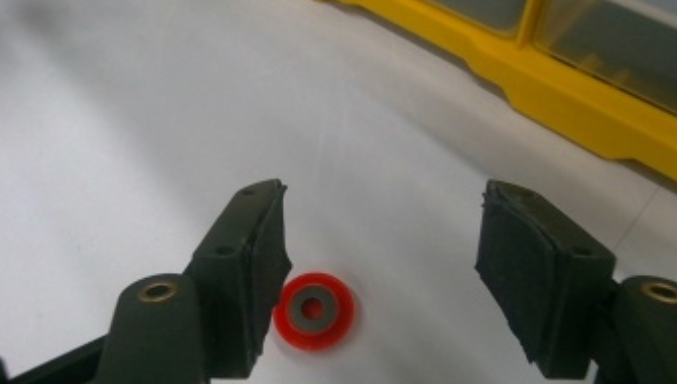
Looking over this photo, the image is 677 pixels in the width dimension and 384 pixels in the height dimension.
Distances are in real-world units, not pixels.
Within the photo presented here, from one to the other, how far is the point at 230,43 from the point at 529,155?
17.8 cm

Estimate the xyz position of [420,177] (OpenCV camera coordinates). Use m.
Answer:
(0.037, -0.006, 0.195)

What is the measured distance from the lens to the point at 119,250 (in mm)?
185

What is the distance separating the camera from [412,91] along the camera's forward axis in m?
0.23

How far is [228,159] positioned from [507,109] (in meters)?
0.14

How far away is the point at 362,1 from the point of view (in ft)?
0.82

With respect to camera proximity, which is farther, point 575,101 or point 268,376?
point 575,101

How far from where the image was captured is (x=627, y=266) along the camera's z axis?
16.3 cm

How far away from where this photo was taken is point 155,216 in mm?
194

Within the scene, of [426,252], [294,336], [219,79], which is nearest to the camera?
[294,336]

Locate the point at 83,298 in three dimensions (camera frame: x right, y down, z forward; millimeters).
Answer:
(-101, 42, 174)

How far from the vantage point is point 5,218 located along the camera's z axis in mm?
199

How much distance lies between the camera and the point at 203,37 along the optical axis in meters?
0.27

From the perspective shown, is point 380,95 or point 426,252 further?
point 380,95

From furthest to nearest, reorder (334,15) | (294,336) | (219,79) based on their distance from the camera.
(334,15), (219,79), (294,336)

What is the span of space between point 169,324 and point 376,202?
0.436ft

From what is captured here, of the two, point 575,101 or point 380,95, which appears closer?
point 575,101

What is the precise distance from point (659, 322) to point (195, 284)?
0.237 ft

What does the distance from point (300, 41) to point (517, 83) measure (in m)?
0.12

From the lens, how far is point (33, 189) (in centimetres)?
20.8

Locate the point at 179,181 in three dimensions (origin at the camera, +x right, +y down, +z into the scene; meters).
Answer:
(-0.073, -0.005, 0.203)

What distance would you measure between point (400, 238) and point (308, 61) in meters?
0.12

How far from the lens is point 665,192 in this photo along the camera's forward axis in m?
0.18
